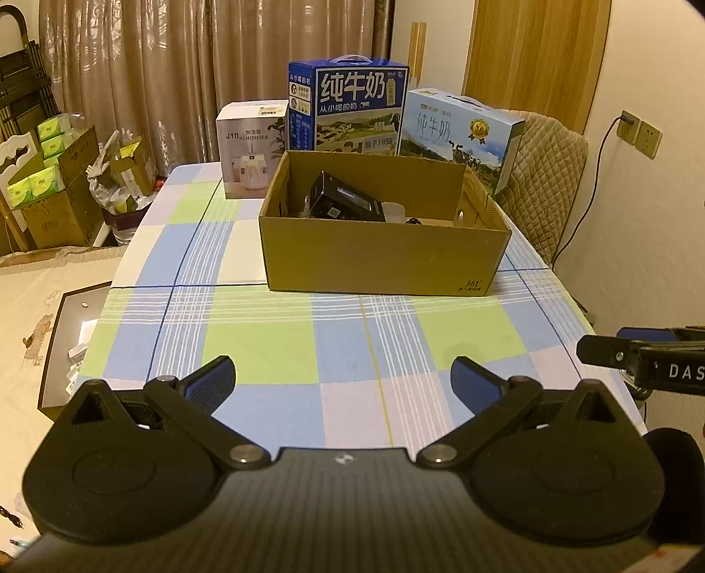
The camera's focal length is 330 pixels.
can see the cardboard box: yes
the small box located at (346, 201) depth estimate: 0.507 metres
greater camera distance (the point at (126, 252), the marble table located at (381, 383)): not in this picture
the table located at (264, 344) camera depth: 0.399 metres
